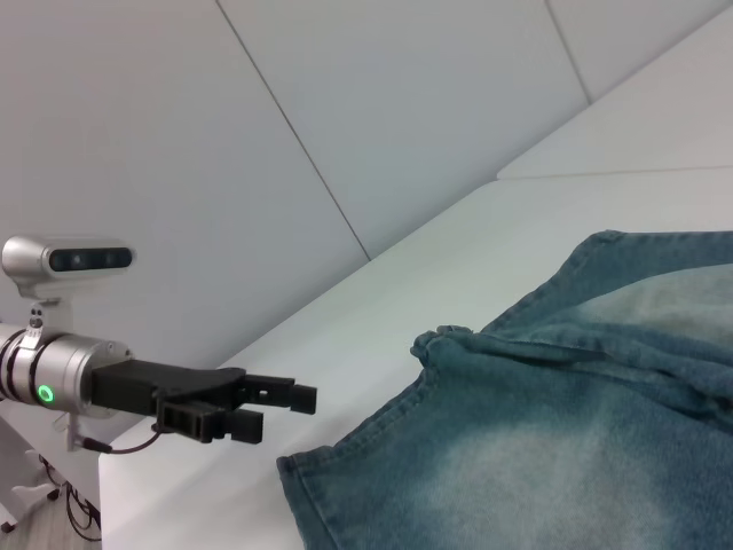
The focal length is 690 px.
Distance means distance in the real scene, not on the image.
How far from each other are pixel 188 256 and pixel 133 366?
1.202ft

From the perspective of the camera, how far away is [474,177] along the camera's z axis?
0.954 metres

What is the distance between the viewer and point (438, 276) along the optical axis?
0.722m

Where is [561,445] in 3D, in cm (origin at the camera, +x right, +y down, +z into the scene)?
(10.1, 9.0, 37.2)

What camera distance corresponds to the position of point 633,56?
101.0cm

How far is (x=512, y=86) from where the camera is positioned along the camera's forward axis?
95.0 cm

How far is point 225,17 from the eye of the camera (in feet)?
2.649

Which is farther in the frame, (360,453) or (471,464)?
(360,453)

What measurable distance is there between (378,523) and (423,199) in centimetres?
58.6

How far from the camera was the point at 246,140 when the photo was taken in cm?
83.8

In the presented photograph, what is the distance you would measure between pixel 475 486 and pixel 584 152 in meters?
0.545

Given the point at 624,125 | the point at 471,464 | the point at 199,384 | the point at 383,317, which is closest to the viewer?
the point at 471,464

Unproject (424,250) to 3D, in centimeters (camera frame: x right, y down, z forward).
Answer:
(6.1, -3.2, 82.3)

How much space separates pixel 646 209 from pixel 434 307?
0.205 metres

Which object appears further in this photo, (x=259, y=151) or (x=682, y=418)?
(x=259, y=151)

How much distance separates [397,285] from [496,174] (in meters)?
0.292

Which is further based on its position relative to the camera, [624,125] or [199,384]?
[624,125]

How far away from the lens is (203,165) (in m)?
0.822

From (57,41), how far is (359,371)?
1.579 feet

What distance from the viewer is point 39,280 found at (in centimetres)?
46.2

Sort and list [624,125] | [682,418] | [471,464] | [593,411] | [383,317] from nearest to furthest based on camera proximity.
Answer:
1. [682,418]
2. [593,411]
3. [471,464]
4. [383,317]
5. [624,125]

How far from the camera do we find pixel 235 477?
55.9 centimetres

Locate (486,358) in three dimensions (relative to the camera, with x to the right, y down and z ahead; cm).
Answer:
(7.4, 5.4, 45.7)
